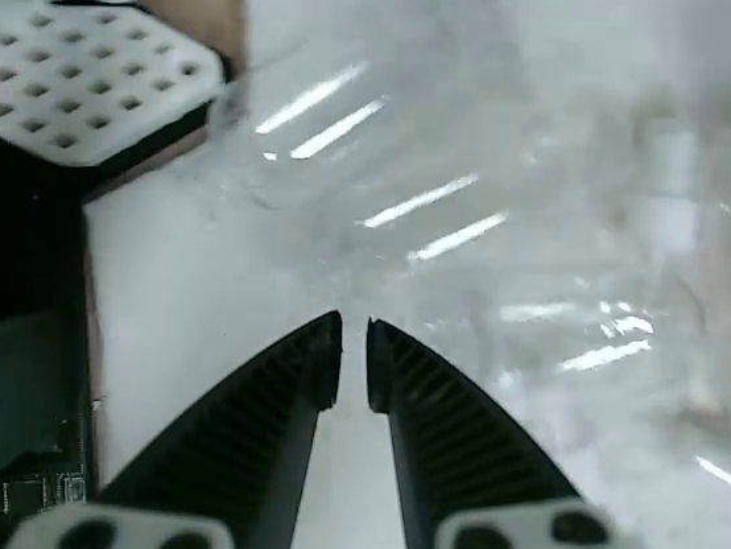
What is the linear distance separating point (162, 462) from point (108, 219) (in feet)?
0.458

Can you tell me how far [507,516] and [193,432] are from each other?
2.07 inches

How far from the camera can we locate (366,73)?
0.216m

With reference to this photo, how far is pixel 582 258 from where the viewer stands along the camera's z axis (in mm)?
227

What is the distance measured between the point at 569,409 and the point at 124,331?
6.63 inches

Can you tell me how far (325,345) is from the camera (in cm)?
12.8

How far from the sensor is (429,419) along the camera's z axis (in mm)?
105

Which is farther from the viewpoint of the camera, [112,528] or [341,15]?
[341,15]

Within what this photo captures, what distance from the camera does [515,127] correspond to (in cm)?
22.3

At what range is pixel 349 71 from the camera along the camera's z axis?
0.215 meters

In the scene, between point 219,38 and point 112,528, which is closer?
point 112,528

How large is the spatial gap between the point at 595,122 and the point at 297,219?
12.1 centimetres

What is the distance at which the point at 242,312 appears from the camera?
0.221 m

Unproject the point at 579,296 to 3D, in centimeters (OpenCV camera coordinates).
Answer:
(8.3, 0.8, 22.7)

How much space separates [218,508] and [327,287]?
0.142 metres

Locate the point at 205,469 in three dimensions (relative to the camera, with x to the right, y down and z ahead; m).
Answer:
(-0.025, 0.030, 0.093)

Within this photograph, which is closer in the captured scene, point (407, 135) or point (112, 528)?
point (112, 528)

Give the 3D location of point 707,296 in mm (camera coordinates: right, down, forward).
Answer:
(138, 9, 236)

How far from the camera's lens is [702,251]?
0.235m

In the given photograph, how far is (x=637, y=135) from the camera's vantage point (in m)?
0.233

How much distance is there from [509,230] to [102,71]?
0.150 m
